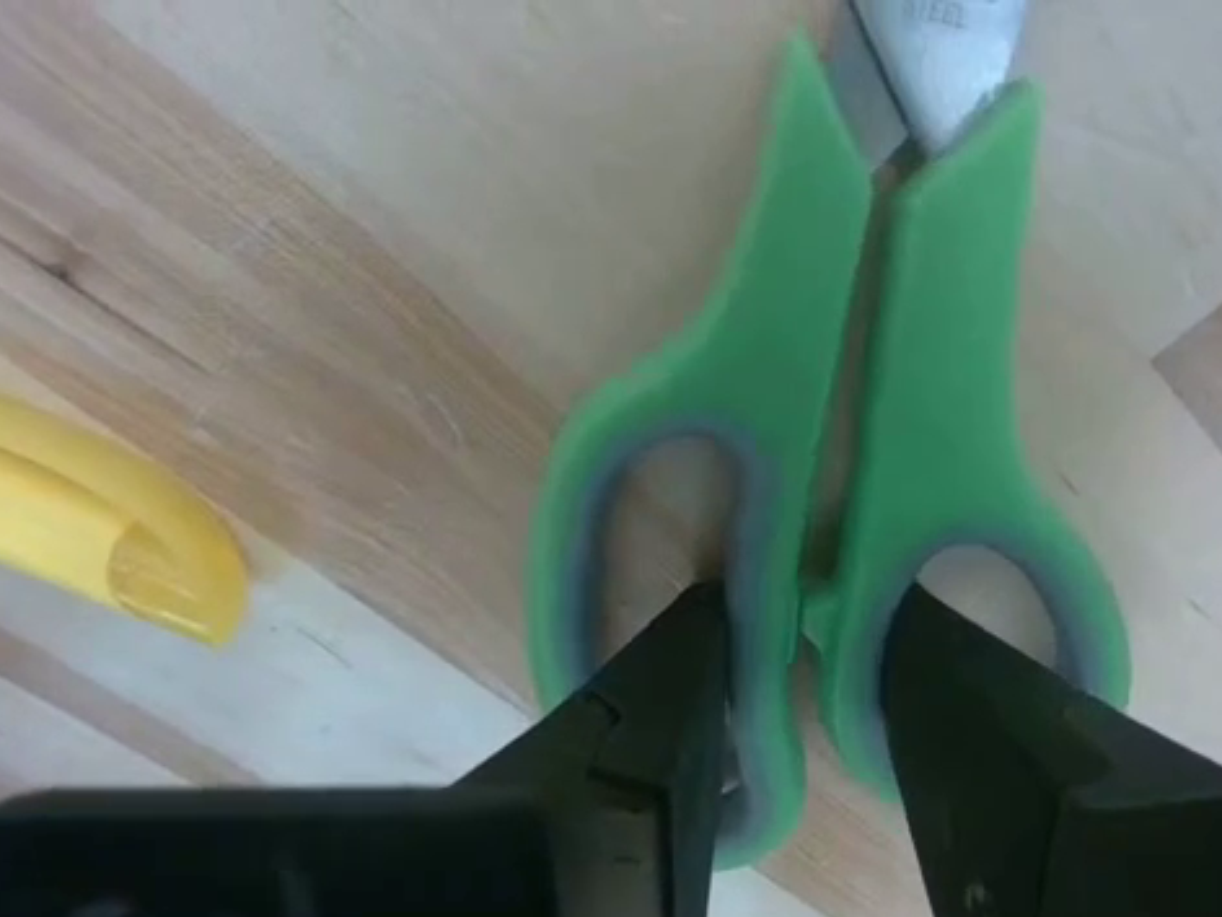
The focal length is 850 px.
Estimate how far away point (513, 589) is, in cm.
10.4
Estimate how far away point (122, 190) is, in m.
0.081
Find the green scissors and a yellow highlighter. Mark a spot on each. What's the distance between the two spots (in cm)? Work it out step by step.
Green scissors: pixel (733, 387), depth ≈ 8.8 cm
Yellow highlighter: pixel (9, 480), depth ≈ 8.9 cm
Offset across the image ≈ 7.8 cm
Depth offset = 8.9 - 8.8 = 0.1 cm
Total distance = √(offset across the image² + depth offset²) = √(7.8² + 0.1²) = 7.8 cm
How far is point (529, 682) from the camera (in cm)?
11.1
